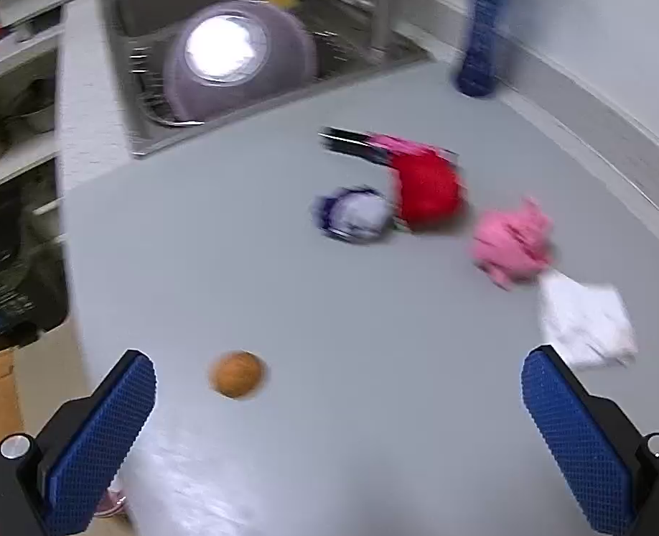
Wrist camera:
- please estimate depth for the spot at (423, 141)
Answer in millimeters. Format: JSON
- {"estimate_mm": 433}
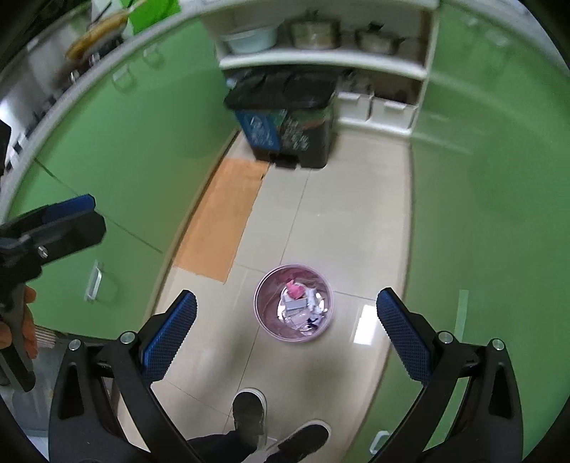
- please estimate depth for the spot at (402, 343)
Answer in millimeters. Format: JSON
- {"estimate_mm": 78}
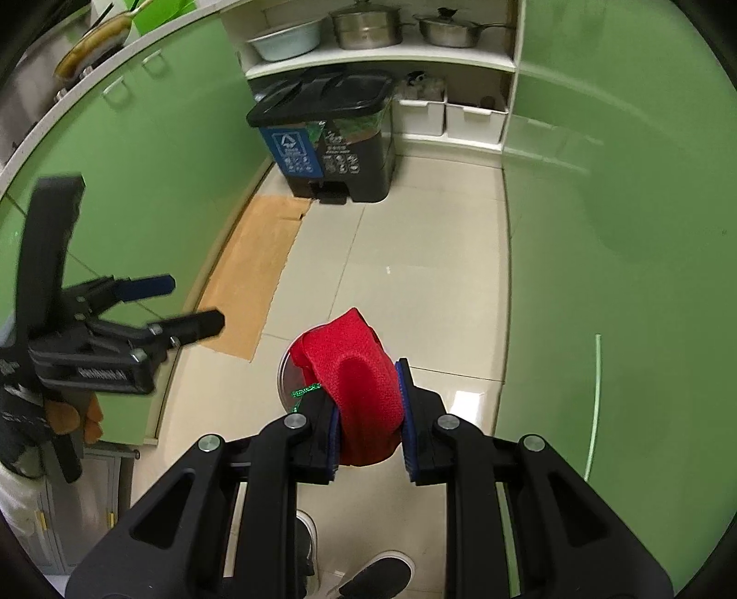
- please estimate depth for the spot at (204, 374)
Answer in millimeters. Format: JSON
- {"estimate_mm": 732}
